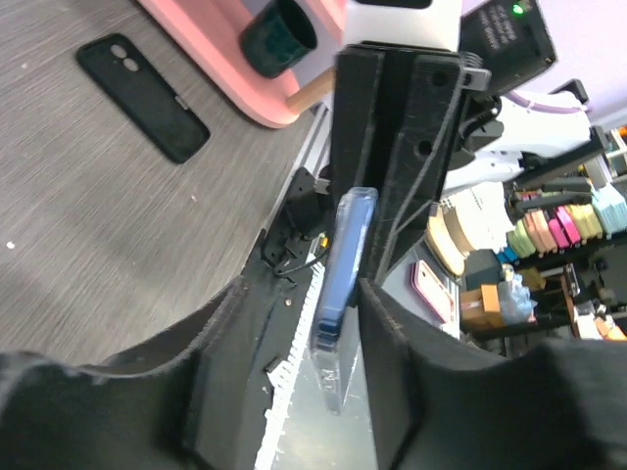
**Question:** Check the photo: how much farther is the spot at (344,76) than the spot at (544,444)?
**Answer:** ~15.2 centimetres

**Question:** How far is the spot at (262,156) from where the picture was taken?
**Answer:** ~56.9 centimetres

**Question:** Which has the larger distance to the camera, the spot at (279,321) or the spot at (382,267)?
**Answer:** The spot at (279,321)

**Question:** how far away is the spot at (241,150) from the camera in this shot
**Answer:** ~53.8 centimetres

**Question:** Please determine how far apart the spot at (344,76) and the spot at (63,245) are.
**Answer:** ~27.7 centimetres

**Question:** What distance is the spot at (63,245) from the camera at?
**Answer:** ~32.2 centimetres

